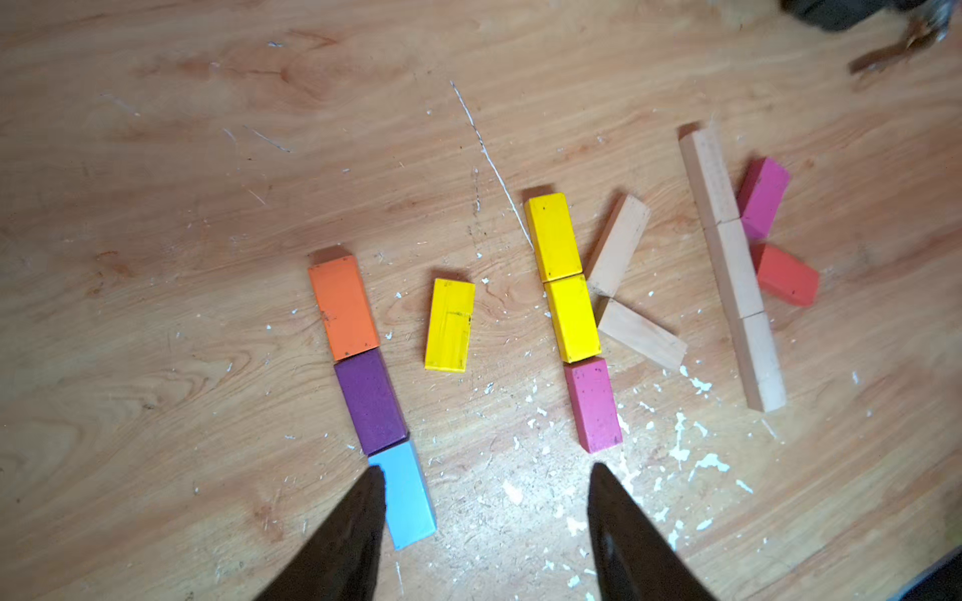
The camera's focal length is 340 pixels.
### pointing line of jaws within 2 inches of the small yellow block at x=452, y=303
Yes.

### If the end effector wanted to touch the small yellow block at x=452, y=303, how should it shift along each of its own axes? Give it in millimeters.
Go 24 millimeters left, 25 millimeters down and 143 millimeters forward.

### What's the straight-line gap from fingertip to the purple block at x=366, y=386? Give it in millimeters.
I'd put it at 150 millimeters.

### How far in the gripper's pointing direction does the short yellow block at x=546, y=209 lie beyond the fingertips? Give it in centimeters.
About 19 centimeters.

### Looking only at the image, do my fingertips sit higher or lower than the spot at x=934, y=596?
In the image, the fingertips appear higher than the spot at x=934, y=596.

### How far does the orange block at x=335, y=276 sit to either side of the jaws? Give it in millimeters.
About 100 millimeters left.

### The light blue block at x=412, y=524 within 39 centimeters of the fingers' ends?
Yes.

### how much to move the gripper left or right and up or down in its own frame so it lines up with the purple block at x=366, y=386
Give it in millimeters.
The in-plane displacement from the gripper axis to the purple block at x=366, y=386 amounts to 80 millimeters left and 66 millimeters down.

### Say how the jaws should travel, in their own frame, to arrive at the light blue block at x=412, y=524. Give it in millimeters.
In the end effector's own frame, reaching the light blue block at x=412, y=524 takes a move of 49 millimeters left, 142 millimeters down and 71 millimeters forward.

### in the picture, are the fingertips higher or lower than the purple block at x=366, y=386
In the picture, the fingertips appear lower than the purple block at x=366, y=386.

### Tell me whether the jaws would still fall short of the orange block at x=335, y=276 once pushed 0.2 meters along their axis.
No.

